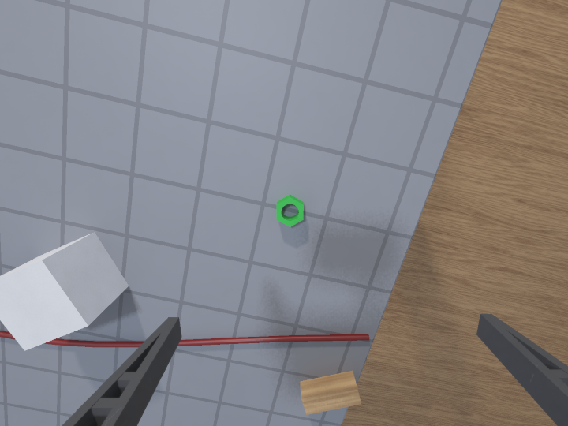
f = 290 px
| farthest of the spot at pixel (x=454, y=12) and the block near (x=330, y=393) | The block near (x=330, y=393). |
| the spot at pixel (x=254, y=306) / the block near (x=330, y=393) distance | 3.8 inches. |
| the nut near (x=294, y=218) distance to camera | 8.4 inches. |
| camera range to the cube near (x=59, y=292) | 7.2 inches. |
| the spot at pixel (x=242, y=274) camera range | 9.2 inches. |
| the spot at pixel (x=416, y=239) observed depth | 38.4 inches. |
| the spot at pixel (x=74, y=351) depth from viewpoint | 10.1 inches. |
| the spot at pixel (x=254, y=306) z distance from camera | 9.5 inches. |
